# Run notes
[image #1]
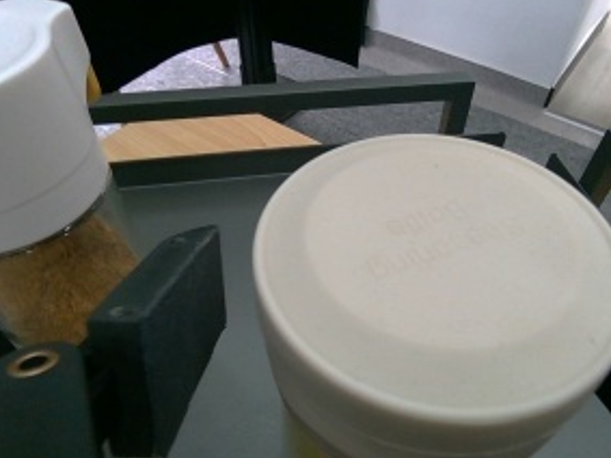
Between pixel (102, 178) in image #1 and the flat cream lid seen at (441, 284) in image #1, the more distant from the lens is pixel (102, 178) in image #1.
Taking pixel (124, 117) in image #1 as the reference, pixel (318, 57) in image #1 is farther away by 1725mm.
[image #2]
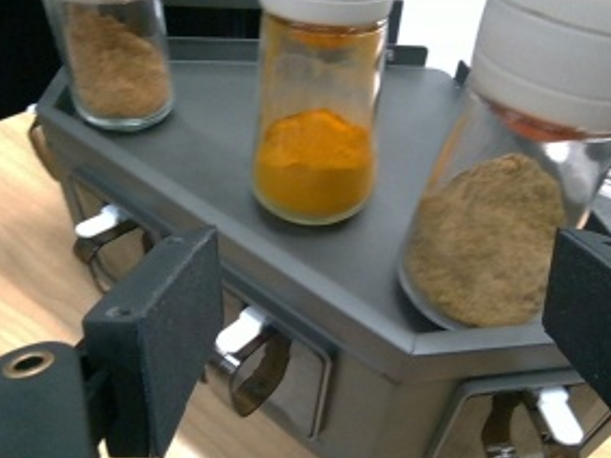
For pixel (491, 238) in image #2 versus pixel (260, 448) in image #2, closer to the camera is pixel (491, 238) in image #2.
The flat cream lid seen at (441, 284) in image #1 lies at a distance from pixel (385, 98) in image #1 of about 220mm.
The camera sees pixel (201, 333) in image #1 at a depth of 91mm.
